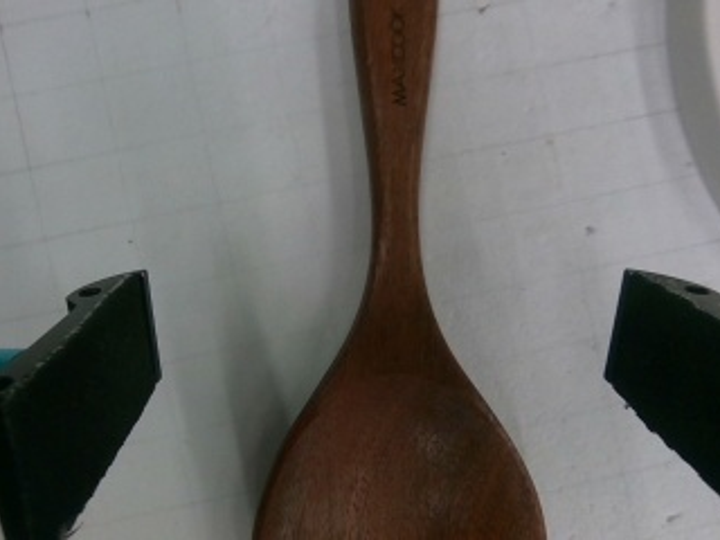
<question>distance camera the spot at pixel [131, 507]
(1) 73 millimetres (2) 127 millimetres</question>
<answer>2</answer>
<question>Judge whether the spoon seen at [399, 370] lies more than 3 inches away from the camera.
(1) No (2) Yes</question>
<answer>2</answer>
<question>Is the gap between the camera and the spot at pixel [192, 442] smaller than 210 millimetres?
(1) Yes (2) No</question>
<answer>1</answer>
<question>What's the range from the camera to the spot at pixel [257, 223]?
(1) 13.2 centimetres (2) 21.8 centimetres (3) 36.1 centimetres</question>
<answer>1</answer>
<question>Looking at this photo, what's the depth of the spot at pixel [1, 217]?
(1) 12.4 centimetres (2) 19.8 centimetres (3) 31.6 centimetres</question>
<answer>1</answer>
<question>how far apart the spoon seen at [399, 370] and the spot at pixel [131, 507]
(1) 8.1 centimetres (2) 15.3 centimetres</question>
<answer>1</answer>
